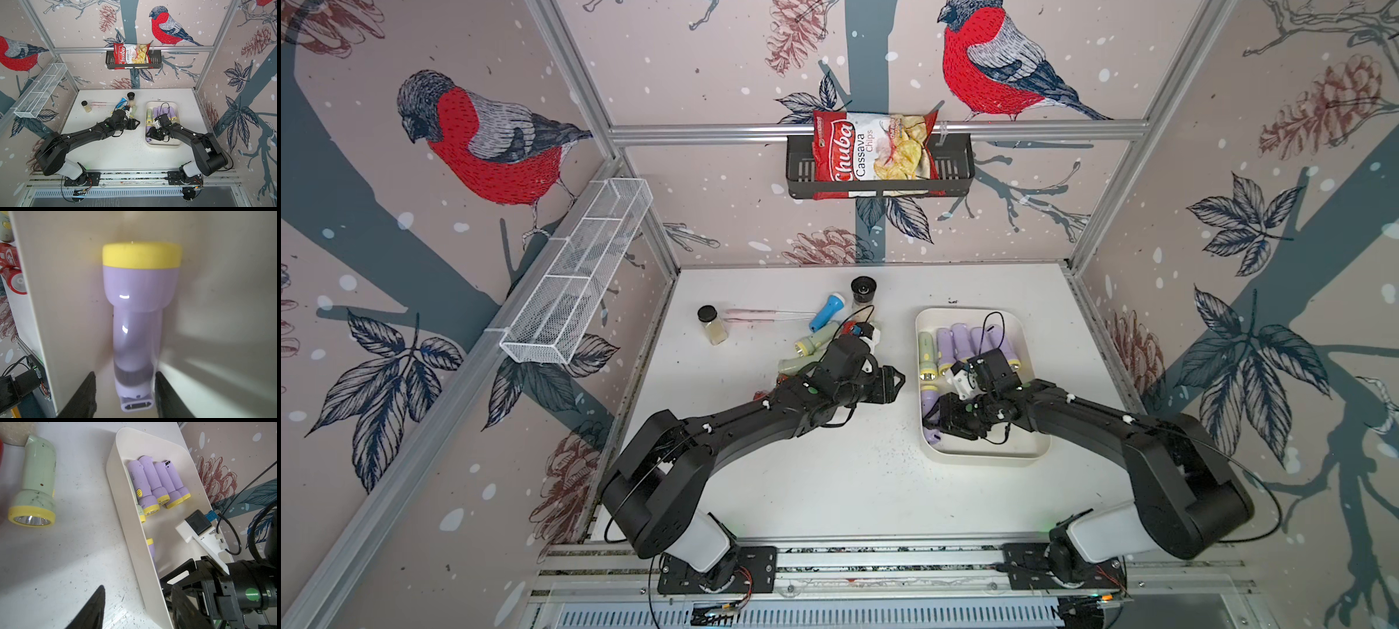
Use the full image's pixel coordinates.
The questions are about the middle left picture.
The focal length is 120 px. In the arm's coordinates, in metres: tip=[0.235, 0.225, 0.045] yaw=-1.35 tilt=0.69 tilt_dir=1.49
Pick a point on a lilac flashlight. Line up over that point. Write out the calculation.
Lilac flashlight: pixel (138, 306)
Going straight down, the gripper lands at: (126, 378)
Error right in the image ≈ 0.013 m
Error up in the image ≈ 0.058 m
Image right, in the arm's axes = (cos(yaw), sin(yaw)) = (cos(-1.35), sin(-1.35)) = (0.219, -0.976)
Image up, in the arm's axes = (-sin(yaw), cos(yaw)) = (0.976, 0.219)
Move = error right × image right + error up × image up = 0.013 × (0.219, -0.976) + 0.058 × (0.976, 0.219) = (0.059, 0.000) m
Goal = tip + move = (0.235, 0.225) + (0.059, 0.000) = (0.294, 0.225) m
Distance to move = √(0.059² + 0.000²) = 0.059 m
Already lined up (within 0.02 m)? 0.059 ≥ 0.02, so no
